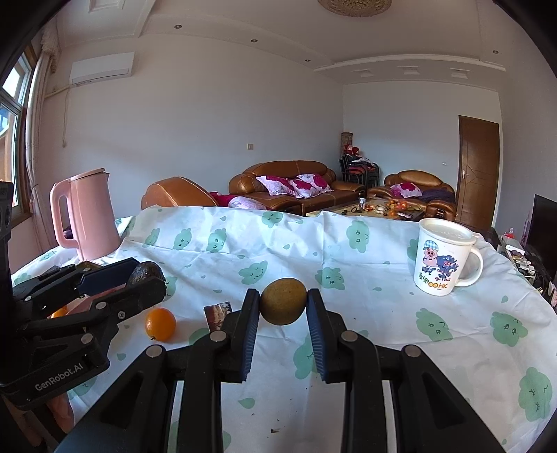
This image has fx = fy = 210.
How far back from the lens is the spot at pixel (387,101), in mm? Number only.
3293
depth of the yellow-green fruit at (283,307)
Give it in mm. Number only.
111
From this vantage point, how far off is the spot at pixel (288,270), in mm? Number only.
326
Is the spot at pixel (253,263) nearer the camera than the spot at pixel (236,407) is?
Nope.
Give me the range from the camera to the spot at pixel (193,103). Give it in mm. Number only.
2126
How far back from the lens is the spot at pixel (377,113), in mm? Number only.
3552
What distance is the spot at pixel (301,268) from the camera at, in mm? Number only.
338
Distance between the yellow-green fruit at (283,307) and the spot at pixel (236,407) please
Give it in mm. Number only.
110
